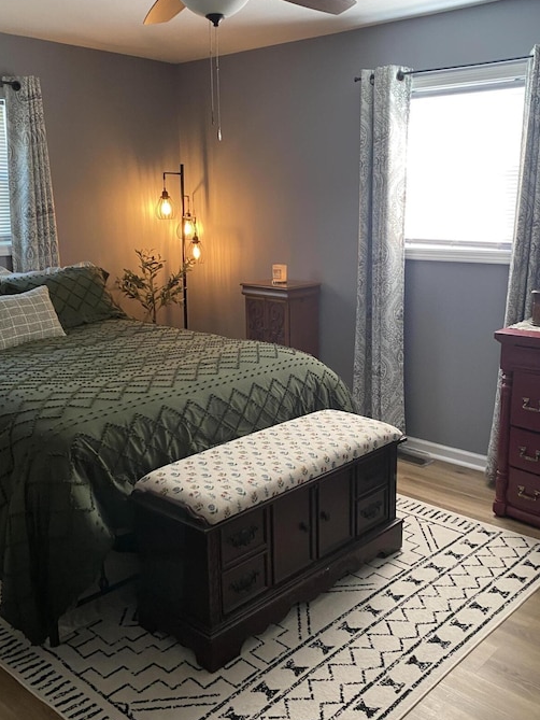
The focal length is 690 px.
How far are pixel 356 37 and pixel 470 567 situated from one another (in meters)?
3.02

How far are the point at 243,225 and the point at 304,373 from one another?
2.15 meters

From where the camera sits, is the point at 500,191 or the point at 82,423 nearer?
the point at 82,423

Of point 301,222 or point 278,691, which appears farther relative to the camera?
point 301,222

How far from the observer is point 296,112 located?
4.42 m

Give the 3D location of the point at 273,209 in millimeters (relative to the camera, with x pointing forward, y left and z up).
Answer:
(4676, -27, 1024)

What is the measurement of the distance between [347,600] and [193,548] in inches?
29.4

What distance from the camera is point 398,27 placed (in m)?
3.82

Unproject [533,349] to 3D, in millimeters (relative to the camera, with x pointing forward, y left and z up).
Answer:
(3007, -1162, 48)

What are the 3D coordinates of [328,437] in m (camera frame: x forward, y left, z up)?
(2.63, -0.22, -0.30)

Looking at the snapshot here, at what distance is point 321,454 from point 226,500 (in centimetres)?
47

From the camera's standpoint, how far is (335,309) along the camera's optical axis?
4433 mm

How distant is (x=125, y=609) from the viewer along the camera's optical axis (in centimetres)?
255

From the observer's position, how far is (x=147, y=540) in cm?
233

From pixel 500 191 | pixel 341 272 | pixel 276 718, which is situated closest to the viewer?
pixel 276 718

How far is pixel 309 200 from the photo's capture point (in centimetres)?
445

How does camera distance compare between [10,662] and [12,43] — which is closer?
[10,662]

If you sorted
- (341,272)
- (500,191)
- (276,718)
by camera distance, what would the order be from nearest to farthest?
1. (276,718)
2. (500,191)
3. (341,272)

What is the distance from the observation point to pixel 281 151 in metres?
4.56

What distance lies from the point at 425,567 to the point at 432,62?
263 centimetres

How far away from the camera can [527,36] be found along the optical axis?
3329 mm

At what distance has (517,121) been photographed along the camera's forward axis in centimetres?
349

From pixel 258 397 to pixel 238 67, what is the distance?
288cm
